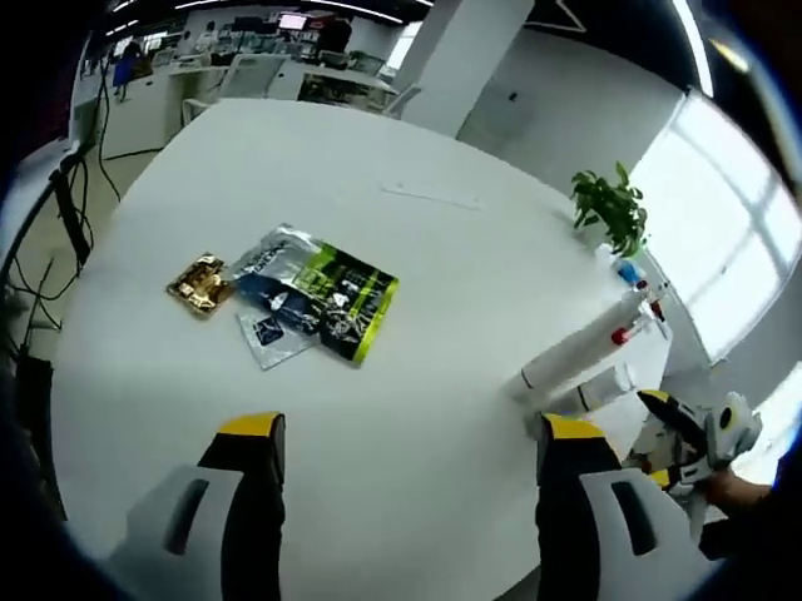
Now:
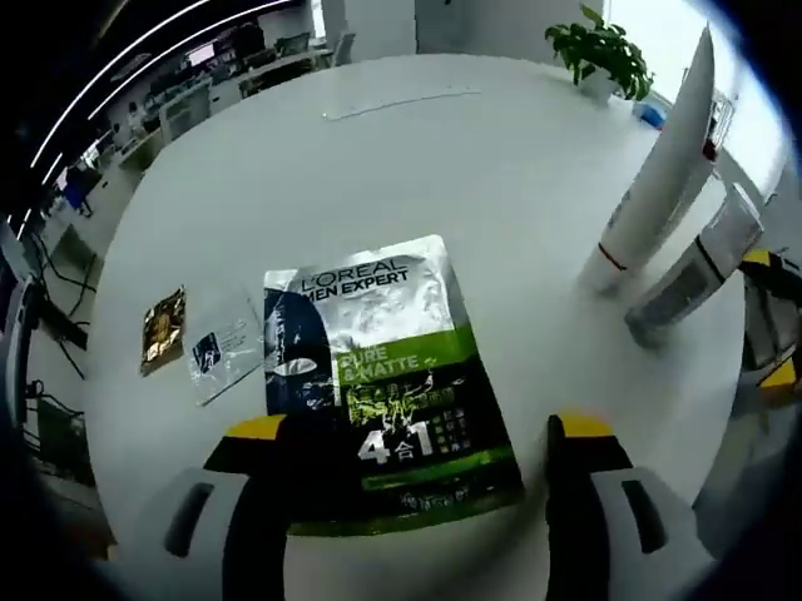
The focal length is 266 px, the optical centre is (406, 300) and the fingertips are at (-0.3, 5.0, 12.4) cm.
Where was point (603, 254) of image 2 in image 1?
[522, 376]
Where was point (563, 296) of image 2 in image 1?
[486, 393]
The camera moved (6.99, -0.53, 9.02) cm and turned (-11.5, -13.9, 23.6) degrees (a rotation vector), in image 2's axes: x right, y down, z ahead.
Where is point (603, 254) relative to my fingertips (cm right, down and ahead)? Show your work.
Match in image 1: (522, 376)
Lens distortion: too large to triangulate
Depth by eye ≈ 13.0 cm
Right of the camera ≈ 12.2 cm
Down from the camera ≈ -2.8 cm
Offset = (right, down, depth) − fingertips = (12.2, -2.8, 13.0) − (-0.3, 5.0, 12.4) = (12.5, -7.8, 0.6) cm
If I closed now, would that point be between the fingertips? no
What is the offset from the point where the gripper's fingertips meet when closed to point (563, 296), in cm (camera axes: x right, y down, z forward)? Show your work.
Match in image 1: (486, 393)
Lens distortion: too large to triangulate
Depth by eye ≈ 14.3 cm
Right of the camera ≈ 9.6 cm
Down from the camera ≈ -0.3 cm
Offset = (right, down, depth) − fingertips = (9.6, -0.3, 14.3) − (-0.3, 5.0, 12.4) = (9.9, -5.3, 1.9) cm
If I closed now, would that point be between the fingertips? no
